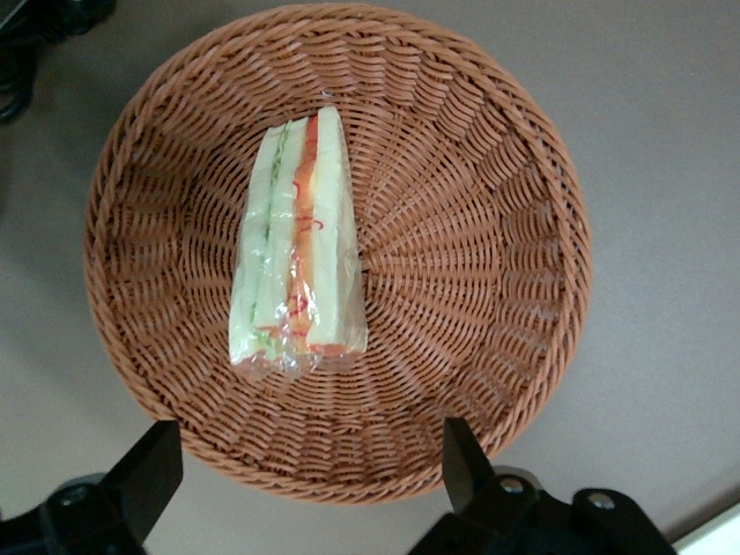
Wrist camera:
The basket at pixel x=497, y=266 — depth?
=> 29.1 cm
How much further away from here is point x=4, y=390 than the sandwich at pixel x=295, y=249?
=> 14.8 cm
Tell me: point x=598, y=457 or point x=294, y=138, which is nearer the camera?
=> Point x=294, y=138
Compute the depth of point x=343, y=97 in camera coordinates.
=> 27.4 cm
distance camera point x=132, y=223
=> 27.2 cm
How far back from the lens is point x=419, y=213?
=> 28.1 cm
